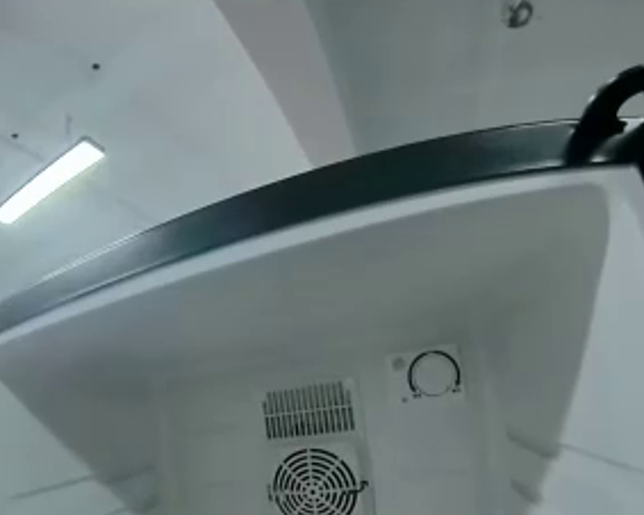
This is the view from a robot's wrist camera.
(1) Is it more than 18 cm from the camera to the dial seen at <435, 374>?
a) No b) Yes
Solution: b
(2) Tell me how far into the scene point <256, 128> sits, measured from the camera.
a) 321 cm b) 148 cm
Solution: a
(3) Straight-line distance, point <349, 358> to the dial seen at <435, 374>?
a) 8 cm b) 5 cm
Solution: a
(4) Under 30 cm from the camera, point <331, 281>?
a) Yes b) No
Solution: a
